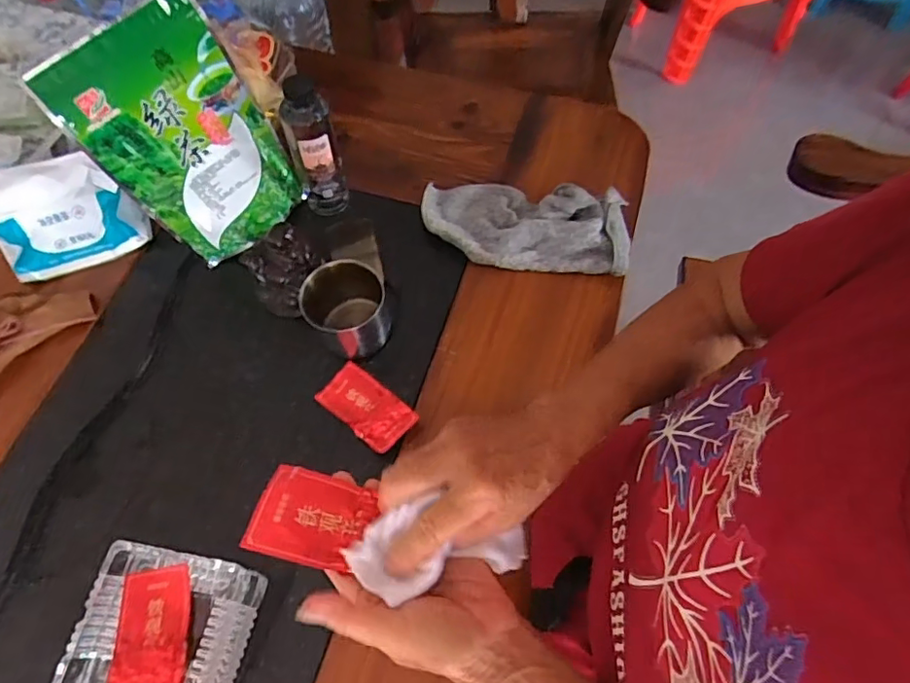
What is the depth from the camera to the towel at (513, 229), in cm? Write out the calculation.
Edges: (423, 222), (628, 231)
Actual size across the view ≈ 25.2 cm
Size in the image = √((628 - 423)² + (231 - 222)²) = 205 px
Focal length ≈ 560 px
Depth = focal length × actual size / size in the image = 560 × 25.2 / 205 = 68.8 cm
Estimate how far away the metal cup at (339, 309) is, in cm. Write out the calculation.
Edges: (347, 259), (347, 359)
Actual size across the view ≈ 11.1 cm
Size in the image = 359 - 259 = 100 px
Depth = focal length × actual size / size in the image = 560 × 11.1 / 100 = 62.2 cm
